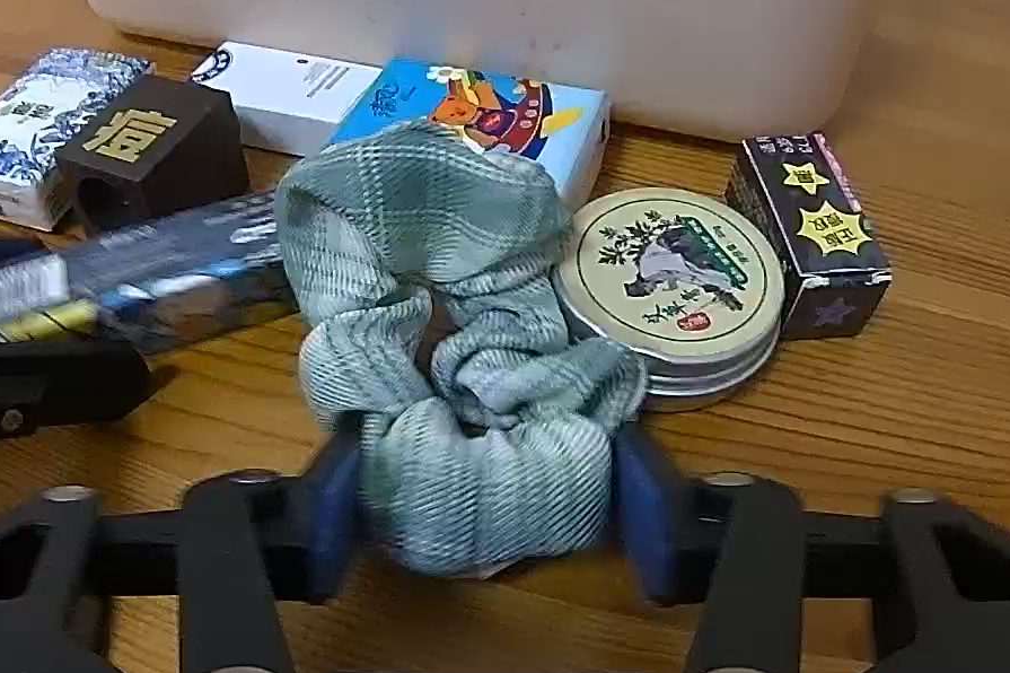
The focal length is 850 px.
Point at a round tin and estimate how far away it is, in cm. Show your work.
Pixel: (676, 288)
Opposite edges: (587, 203), (761, 368)
Size in the image = sqrt((761 - 587)^2 + (368 - 203)^2) = 240 px
Actual size: about 5.5 cm
Depth = focal length * actual size / size in the image = 850 * 5.5 / 240 = 19.5 cm
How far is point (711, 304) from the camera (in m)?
0.175
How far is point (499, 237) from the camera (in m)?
0.151
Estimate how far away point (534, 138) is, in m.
0.211
